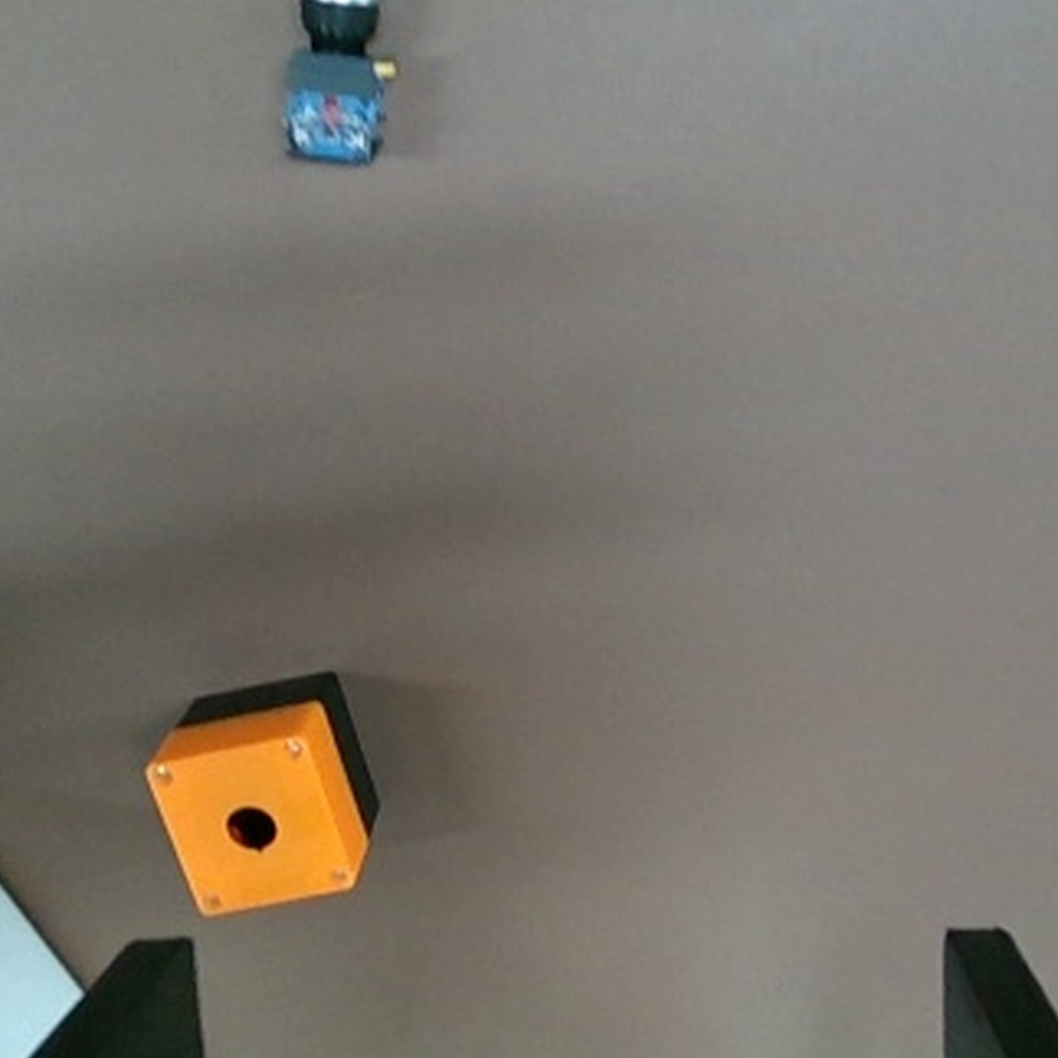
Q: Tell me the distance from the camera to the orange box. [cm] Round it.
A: approx. 54 centimeters
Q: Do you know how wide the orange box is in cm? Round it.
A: approx. 9 centimeters
